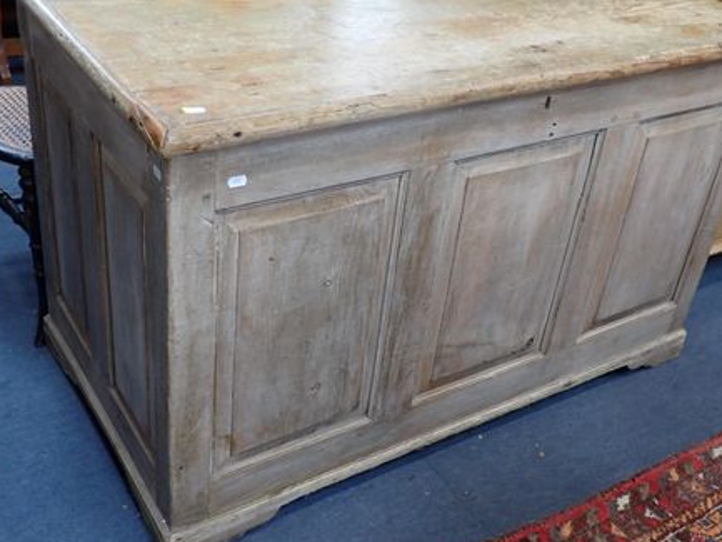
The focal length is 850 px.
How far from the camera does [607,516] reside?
1.67 metres

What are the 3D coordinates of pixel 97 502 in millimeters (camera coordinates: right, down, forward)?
(-482, 423, 1582)

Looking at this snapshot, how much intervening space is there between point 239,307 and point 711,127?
104 cm

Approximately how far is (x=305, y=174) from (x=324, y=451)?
590 millimetres

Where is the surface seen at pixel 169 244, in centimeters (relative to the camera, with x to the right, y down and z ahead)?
(-26, -4, 114)

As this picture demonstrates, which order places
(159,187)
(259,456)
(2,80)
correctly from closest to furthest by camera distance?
(159,187), (259,456), (2,80)

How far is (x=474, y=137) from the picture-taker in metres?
1.34

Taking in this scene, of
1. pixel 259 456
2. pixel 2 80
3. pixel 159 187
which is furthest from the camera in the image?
pixel 2 80

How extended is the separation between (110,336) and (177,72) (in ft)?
1.83

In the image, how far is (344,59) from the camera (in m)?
1.27

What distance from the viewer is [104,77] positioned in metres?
1.13

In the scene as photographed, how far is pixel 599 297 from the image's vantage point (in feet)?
5.92

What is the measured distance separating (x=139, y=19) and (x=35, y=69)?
31 centimetres

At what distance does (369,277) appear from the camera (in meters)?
1.39

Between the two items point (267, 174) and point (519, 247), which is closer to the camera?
point (267, 174)

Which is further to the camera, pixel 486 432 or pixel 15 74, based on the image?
pixel 15 74

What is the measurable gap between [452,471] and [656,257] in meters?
0.64

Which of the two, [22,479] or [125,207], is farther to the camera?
[22,479]

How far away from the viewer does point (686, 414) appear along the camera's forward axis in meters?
1.96

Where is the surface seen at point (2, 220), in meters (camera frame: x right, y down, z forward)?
(-0.98, -0.14, 2.34)

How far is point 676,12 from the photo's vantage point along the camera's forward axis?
1.65 meters

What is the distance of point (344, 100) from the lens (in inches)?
45.1

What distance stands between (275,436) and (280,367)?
151mm
